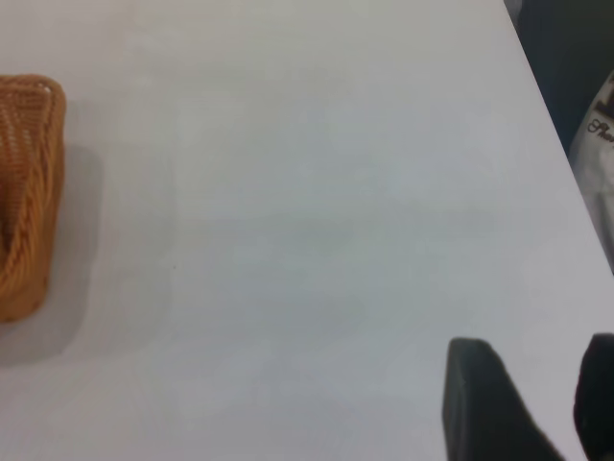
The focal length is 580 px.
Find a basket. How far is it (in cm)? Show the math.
Position in the image: (33, 101)
Opposite edges: (33, 75), (33, 311)
Size in the image = 311 - 75 = 236 px
Physical size ~ 18.0 cm
Depth = focal length * physical size / size in the image = 580 * 18.0 / 236 = 44.2 cm
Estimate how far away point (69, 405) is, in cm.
41.2
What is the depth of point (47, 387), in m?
0.418
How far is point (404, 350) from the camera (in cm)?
44.0
